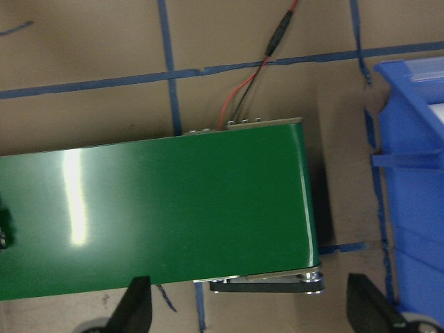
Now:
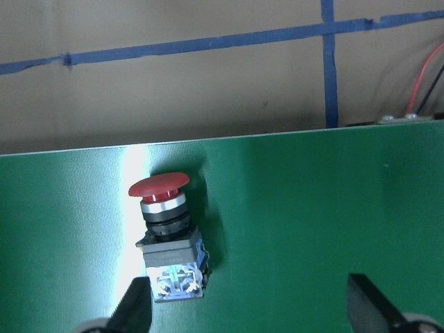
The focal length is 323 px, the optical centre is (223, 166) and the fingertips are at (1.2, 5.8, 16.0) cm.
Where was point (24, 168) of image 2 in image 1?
out of view
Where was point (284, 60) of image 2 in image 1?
[142, 95]
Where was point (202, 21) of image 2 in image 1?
[85, 70]
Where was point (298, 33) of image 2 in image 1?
[151, 78]
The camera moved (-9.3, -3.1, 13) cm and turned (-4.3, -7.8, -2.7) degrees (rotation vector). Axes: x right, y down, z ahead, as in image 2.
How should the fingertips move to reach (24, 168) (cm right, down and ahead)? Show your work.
Match in image 1: out of view, so can't triangulate
Depth by eye ≈ 23.9 cm
Right of the camera = (x − centre x) × depth ÷ focal length = (24 − 223) × 23.9 ÷ 323 = -14.7 cm
Down from the camera = (y − centre y) × depth ÷ focal length = (168 − 166) × 23.9 ÷ 323 = 0.1 cm
From the fingertips = (right, down, depth) − fingertips = (-14.7, 0.1, 23.9) − (1.2, 5.8, 16.0) = (-15.9, -5.7, 7.9) cm
If I closed now, would that point be between the fingertips? no
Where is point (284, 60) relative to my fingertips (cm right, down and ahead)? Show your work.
Match in image 1: (142, 95)
Lens distortion: small
With the camera's turn undone = (142, 95) rotated by (4.3, 7.8, 2.7) degrees = (190, 68)
Shift in x = 190 − 284 = -94 px
Pixels from centre = 190 − 223 = -33 px
Depth = (focal length × move right − pixels from centre × move ahead) ÷ shift = (323 × (-9.3) − (-33) × 13) ÷ (-94) = (-3003.9 − (-429)) ÷ (-94) = -2574.9 ÷ (-94) = 27.4 cm
Right of the camera = (x − centre x) × depth ÷ focal length = (284 − 223) × 27.4 ÷ 323 = 5.2 cm
Down from the camera = (y − centre y) × depth ÷ focal length = (60 − 166) × 27.4 ÷ 323 = -9.0 cm
From the fingertips = (right, down, depth) − fingertips = (5.2, -9.0, 27.4) − (1.2, 5.8, 16.0) = (4.0, -14.8, 11.4) cm
If I closed now, would that point be between the fingertips? no
